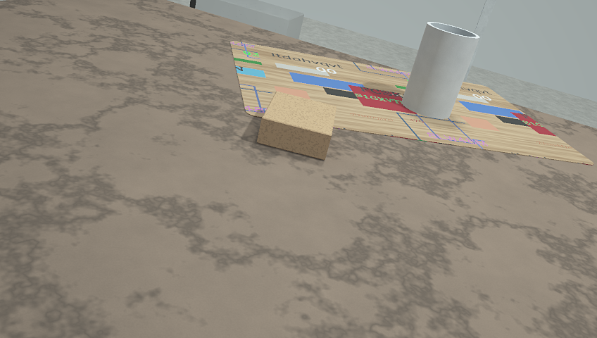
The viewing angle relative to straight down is 64 deg.
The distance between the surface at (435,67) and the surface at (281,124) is 10.0 inches.
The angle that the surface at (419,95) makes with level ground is 90 deg.
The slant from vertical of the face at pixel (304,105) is 90 deg.
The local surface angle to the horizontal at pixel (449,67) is 90 deg.
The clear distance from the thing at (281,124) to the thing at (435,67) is 6.3 inches.
